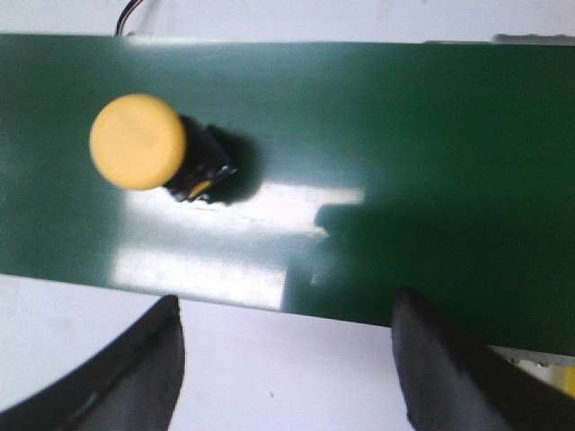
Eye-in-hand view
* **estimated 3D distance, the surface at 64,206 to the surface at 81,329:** 120 millimetres
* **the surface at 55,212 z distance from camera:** 256 millimetres
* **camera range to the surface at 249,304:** 238 millimetres
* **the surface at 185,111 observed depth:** 246 millimetres
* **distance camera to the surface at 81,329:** 329 millimetres
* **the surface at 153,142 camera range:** 144 millimetres
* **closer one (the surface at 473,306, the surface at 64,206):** The surface at 473,306
